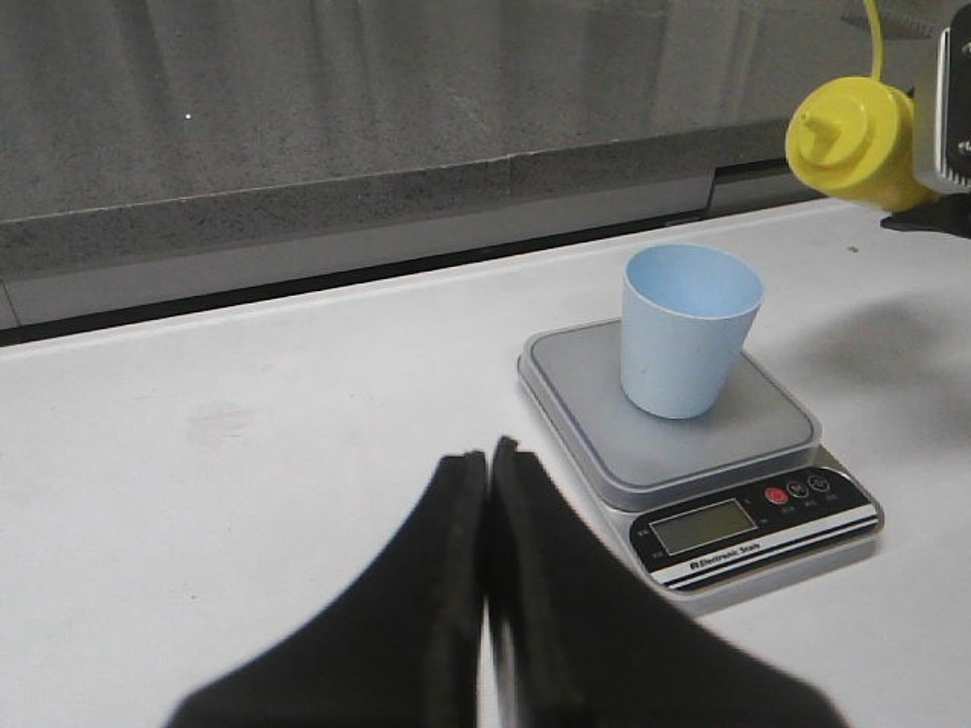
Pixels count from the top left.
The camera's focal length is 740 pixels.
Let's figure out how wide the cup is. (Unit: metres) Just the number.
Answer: 0.066
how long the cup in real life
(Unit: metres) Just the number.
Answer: 0.100
